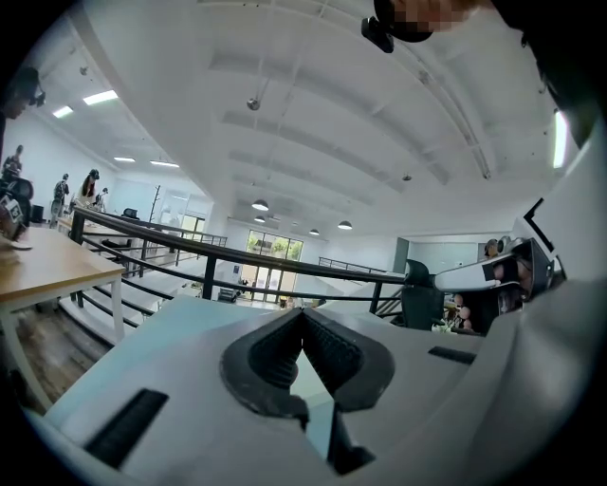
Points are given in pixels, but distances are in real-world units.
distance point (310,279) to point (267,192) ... 17 feet
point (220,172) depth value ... 13 feet
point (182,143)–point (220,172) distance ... 7 feet
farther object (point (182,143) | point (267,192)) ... point (267,192)
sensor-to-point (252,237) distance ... 22 feet
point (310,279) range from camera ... 26 feet
